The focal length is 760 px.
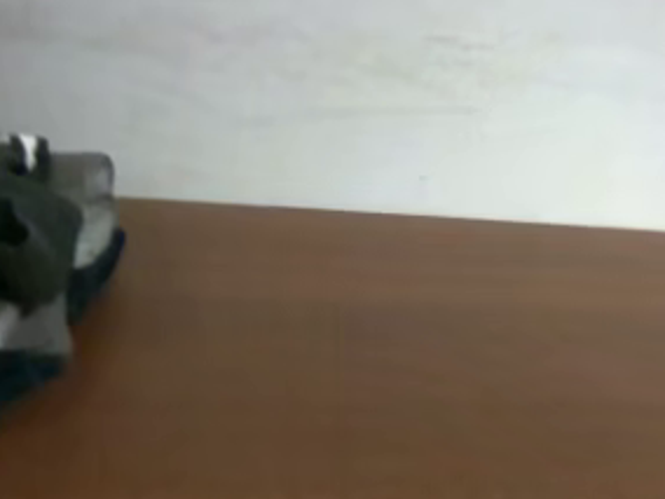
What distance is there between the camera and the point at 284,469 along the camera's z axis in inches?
13.94

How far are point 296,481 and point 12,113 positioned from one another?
38.0 cm

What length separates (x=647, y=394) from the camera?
1.409 ft

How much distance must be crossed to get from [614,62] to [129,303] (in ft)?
1.345

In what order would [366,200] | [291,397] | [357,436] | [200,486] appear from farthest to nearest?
[366,200], [291,397], [357,436], [200,486]

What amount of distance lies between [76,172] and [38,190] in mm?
113

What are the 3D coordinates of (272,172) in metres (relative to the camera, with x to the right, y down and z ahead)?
(-0.045, -0.060, 0.619)

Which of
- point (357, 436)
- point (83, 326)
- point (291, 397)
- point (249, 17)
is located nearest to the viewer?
point (357, 436)

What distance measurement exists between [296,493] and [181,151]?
0.338 m

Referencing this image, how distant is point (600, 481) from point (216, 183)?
1.248 feet

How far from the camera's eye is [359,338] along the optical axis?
1.511 ft

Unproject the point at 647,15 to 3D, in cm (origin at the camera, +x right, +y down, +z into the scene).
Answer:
(24.6, -18.3, 58.0)

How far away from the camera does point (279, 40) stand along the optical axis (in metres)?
0.575

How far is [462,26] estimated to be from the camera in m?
0.577

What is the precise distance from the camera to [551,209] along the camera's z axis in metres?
0.648

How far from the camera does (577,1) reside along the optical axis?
0.573m

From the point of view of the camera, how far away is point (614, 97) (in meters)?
0.608

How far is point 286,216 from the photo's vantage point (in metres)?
0.612

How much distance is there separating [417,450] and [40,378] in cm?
19.3

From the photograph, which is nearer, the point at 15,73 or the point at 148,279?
the point at 148,279

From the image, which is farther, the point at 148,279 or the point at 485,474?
the point at 148,279

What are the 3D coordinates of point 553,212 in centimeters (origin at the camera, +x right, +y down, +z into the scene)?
(19.3, -3.3, 64.9)
